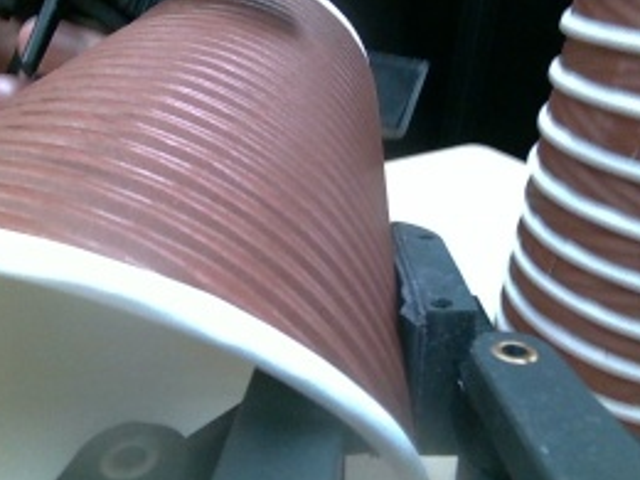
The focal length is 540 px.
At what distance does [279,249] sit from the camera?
0.066m

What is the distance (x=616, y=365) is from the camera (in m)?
0.151

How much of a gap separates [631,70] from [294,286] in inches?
4.33

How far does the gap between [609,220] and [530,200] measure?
0.034 m

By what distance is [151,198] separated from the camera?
0.199 feet

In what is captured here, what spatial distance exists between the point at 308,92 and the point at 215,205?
1.78 inches

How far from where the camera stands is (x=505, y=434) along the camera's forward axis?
0.060 metres

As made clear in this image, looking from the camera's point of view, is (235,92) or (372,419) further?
(235,92)

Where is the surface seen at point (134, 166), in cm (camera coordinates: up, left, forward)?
(0.9, 2.2, 6.3)

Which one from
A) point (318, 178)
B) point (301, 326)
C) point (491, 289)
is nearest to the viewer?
point (301, 326)

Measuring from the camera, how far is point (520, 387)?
64 millimetres

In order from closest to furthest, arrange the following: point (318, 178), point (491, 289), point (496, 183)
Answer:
point (318, 178)
point (491, 289)
point (496, 183)

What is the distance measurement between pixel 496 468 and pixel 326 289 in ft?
0.103

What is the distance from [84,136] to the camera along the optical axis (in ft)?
0.216

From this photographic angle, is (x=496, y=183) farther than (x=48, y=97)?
Yes

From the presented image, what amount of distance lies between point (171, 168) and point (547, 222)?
0.129 m

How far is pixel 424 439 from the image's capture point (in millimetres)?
78

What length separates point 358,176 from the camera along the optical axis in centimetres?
9.8

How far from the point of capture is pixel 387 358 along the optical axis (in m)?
0.074

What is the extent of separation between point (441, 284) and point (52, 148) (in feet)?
0.194

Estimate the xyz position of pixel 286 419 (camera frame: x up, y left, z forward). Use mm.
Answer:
(-21, 4, 62)

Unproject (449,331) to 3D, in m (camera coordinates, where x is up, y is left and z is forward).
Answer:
(-0.013, -0.019, 0.078)

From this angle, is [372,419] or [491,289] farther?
[491,289]
